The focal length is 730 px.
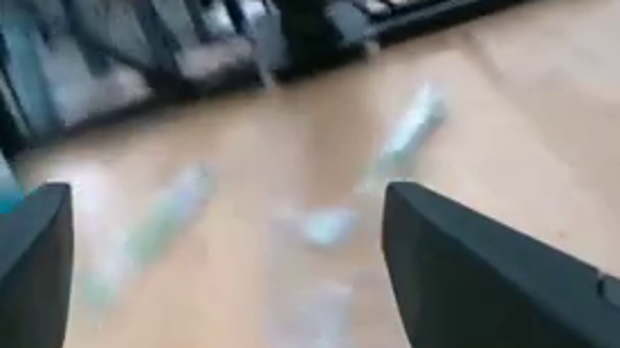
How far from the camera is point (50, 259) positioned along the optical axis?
0.281ft

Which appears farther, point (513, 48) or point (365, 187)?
point (513, 48)

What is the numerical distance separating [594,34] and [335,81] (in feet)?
0.725

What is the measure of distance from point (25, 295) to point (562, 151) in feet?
1.510

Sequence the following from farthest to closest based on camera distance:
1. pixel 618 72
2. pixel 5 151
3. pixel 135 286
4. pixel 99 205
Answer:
pixel 5 151 > pixel 99 205 > pixel 618 72 > pixel 135 286

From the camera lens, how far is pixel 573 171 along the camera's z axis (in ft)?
1.556

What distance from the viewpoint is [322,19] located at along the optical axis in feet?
2.476

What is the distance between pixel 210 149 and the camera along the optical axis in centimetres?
66.0

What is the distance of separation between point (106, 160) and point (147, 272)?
0.240 meters

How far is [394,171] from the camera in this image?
536 millimetres

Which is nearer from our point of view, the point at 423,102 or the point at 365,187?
the point at 365,187

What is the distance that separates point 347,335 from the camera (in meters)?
0.398

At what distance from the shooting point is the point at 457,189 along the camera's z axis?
1.612 ft

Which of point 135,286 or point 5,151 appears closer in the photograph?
point 135,286

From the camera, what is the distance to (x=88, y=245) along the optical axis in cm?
56.3

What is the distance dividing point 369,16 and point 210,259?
38.7 cm

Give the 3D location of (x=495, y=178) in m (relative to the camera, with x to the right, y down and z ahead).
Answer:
(0.113, 0.001, 0.493)

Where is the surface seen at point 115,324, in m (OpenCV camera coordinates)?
(-0.124, 0.096, 0.462)

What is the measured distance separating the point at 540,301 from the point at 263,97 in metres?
0.670

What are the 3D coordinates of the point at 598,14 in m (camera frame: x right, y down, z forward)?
(0.244, -0.140, 0.672)

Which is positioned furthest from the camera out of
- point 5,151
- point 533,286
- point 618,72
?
point 5,151

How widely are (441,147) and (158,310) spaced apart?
23.1 centimetres

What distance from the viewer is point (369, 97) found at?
66.0 centimetres
